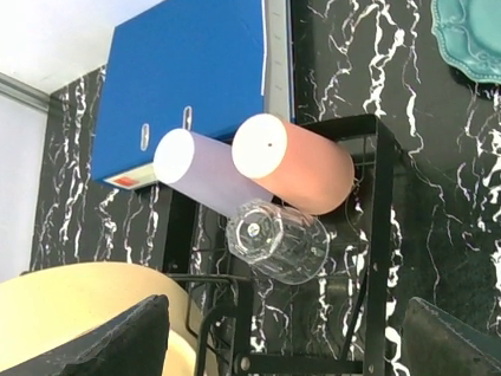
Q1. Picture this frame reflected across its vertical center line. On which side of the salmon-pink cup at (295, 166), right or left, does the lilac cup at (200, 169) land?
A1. right

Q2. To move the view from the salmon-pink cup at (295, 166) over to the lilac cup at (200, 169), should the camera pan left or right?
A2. left

